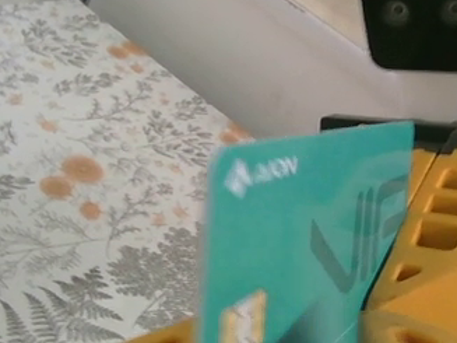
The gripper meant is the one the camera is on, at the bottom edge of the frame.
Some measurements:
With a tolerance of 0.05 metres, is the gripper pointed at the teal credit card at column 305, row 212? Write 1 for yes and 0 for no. 1
